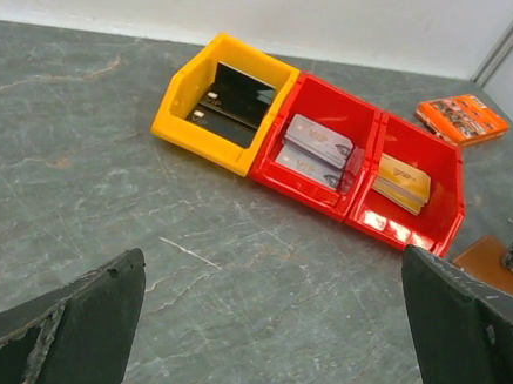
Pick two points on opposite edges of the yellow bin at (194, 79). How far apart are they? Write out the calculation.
Physical span ~ 12.1 cm
Edges: (174, 76), (271, 124)
Span in pixels = sqrt((271 - 174)**2 + (124 - 76)**2) = 108 px
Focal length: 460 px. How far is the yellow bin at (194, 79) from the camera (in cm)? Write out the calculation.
Depth = focal length * physical span / span in pixels = 460 * 12.1 / 108 = 51.5 cm
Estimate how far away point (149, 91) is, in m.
0.607
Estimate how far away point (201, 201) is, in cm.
50.9
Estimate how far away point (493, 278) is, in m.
0.567
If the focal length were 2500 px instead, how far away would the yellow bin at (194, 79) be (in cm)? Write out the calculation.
Depth = focal length * physical span / span in pixels = 2500 * 12.1 / 108 = 280.1 cm
